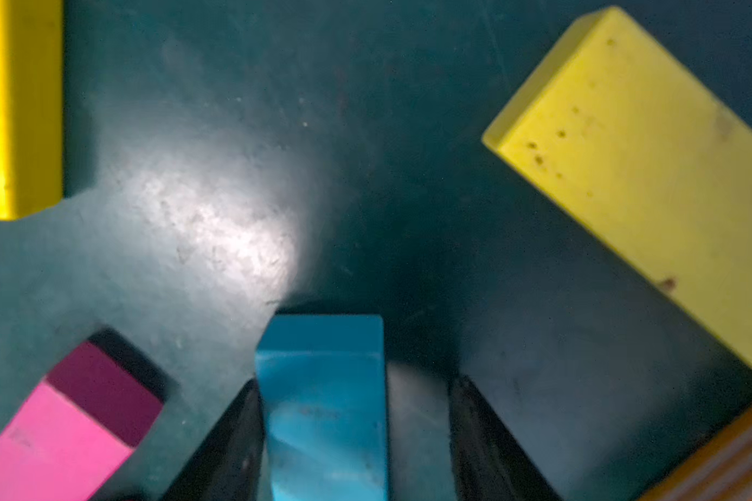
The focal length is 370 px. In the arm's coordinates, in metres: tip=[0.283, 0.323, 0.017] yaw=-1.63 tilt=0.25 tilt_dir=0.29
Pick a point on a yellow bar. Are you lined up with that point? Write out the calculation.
Yellow bar: pixel (611, 129)
Spot straight below the gripper: (350, 413)
Error right in the image ≈ 0.047 m
Error up in the image ≈ 0.068 m
Image right, in the arm's axes = (cos(yaw), sin(yaw)) = (cos(-1.63), sin(-1.63)) = (-0.059, -0.998)
Image up, in the arm's axes = (-sin(yaw), cos(yaw)) = (0.998, -0.059)
Move = error right × image right + error up × image up = 0.047 × (-0.059, -0.998) + 0.068 × (0.998, -0.059) = (0.065, -0.051) m
New position = tip + move = (0.283, 0.323) + (0.065, -0.051) = (0.348, 0.272) m
Length of the move = √(0.065² + (-0.051)²) = 0.083 m
Lined up (within 0.02 m)? 0.083 ≥ 0.02, so no
